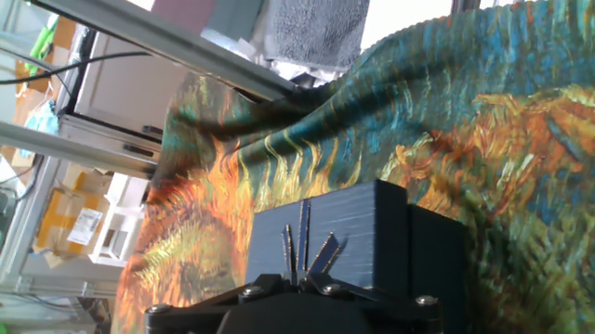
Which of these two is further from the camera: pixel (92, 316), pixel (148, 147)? Pixel (92, 316), I'd say.
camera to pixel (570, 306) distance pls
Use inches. Somewhere near 10.5in.
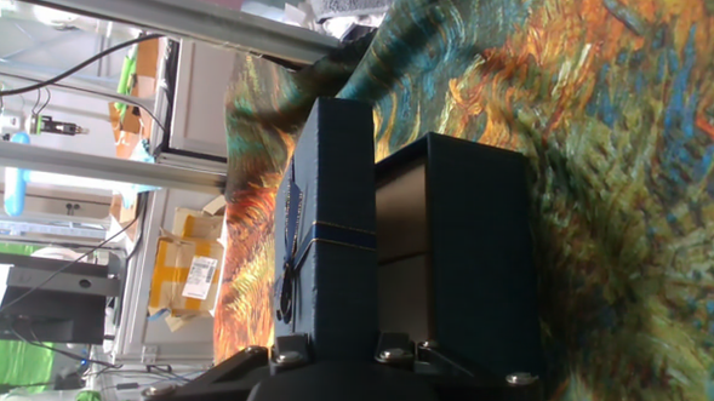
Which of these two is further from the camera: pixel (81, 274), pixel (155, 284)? Pixel (81, 274), I'd say.
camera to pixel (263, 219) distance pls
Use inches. Somewhere near 29.3in.
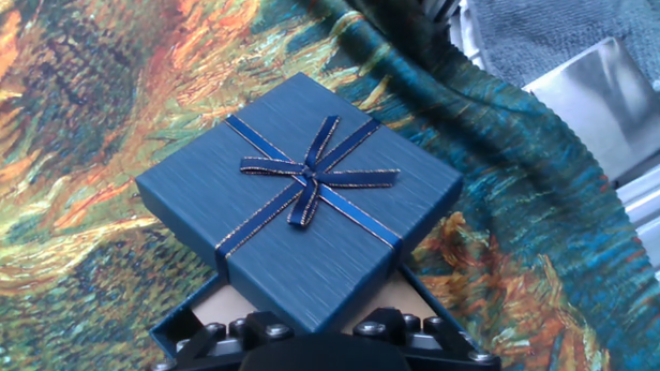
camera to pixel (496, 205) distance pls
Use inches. Somewhere near 15.8in.
